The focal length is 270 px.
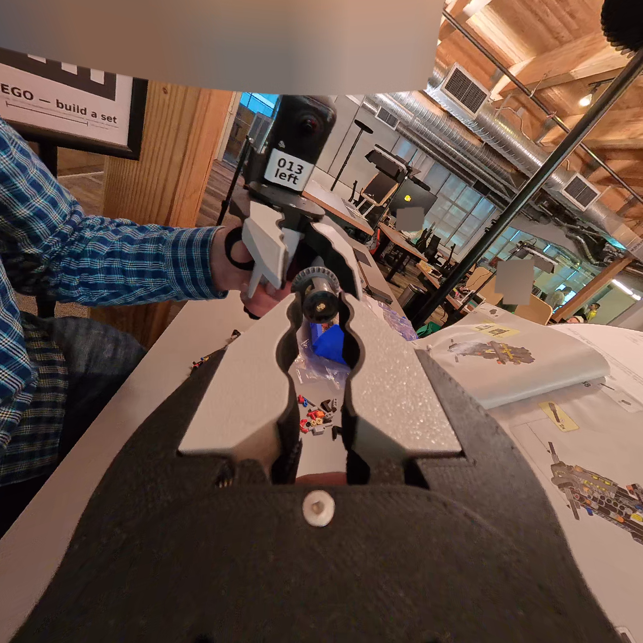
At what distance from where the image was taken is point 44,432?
332mm

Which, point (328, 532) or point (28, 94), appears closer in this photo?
point (328, 532)

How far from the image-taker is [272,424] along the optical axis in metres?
0.068

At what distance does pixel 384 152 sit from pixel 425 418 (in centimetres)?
219.1

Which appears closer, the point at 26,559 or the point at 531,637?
the point at 531,637

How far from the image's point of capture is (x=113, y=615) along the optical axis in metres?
0.038

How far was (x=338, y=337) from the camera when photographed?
1.923 ft

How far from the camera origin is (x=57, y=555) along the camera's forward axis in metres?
0.222

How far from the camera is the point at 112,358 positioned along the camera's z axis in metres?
0.431

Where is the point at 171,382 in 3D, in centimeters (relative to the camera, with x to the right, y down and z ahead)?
(-21.8, 8.8, 39.2)

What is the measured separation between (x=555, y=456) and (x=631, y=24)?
54.52 inches

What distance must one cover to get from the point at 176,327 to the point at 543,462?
0.554 metres

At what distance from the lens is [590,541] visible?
24.7 centimetres

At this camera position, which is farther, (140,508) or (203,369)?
(203,369)

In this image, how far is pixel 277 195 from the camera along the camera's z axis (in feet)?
0.793

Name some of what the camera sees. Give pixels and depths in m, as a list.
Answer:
- instruction booklet [521,368]: 0.366 m

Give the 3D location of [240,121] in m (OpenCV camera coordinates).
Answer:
(-1.486, -3.670, 4.956)

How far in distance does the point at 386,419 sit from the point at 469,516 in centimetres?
2.5
